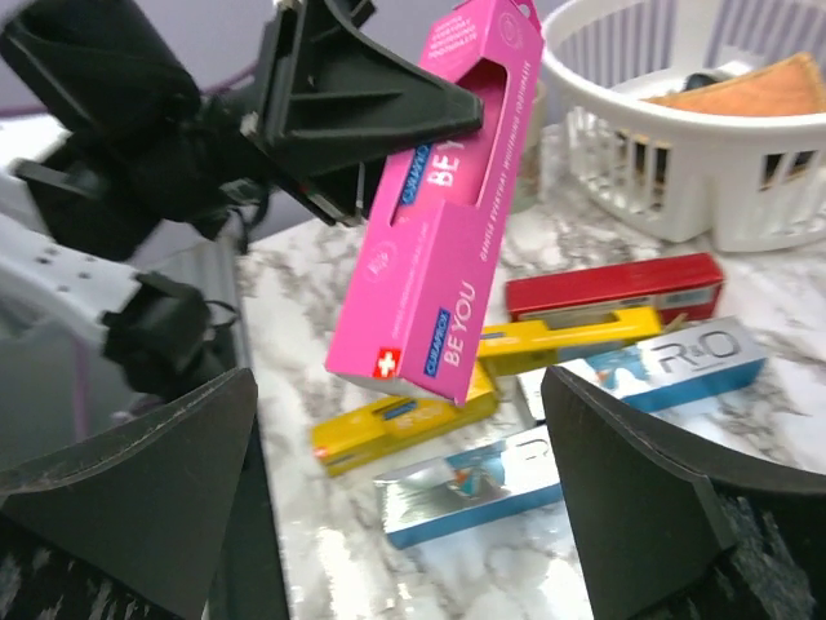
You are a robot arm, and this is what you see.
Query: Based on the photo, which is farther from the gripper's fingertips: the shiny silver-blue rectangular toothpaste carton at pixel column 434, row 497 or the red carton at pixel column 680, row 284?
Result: The red carton.
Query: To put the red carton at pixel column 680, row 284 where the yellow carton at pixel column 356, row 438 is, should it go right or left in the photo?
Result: Left.
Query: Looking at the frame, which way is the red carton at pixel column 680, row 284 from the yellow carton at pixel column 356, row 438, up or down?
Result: Up.
